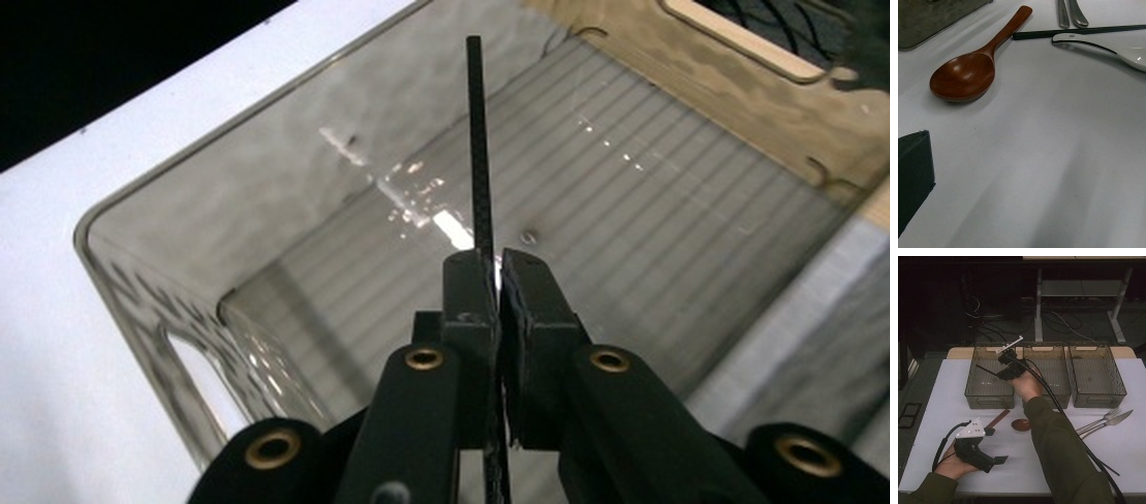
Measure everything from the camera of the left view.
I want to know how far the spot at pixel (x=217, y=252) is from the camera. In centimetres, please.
18.8
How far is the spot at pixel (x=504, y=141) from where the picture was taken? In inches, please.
9.0
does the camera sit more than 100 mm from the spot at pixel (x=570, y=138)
Yes
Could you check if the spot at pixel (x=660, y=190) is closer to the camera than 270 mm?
Yes
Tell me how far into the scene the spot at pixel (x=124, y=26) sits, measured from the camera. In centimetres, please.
28.8
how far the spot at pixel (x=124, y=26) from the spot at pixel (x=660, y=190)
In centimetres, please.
33.4
